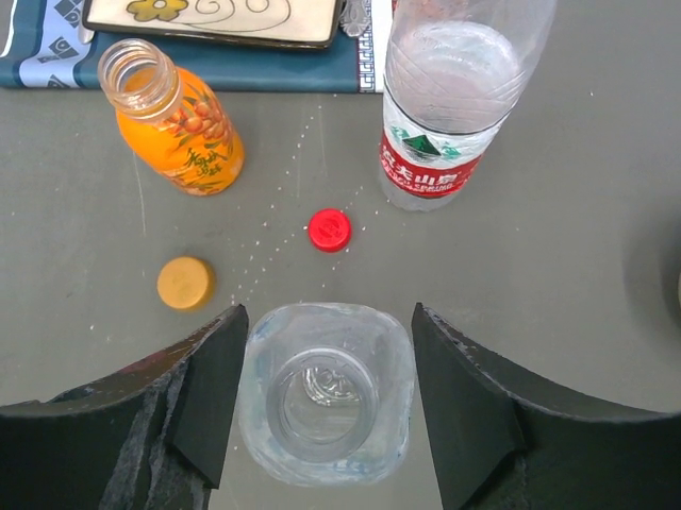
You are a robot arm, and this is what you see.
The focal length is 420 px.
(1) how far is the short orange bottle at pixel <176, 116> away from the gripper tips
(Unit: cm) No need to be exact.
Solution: About 16 cm.
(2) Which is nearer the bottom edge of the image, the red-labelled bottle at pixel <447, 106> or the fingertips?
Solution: The fingertips.
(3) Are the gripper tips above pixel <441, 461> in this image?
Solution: Yes.
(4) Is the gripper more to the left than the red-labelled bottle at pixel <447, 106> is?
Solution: Yes.
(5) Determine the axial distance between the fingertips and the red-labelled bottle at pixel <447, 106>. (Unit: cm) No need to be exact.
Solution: About 8 cm.
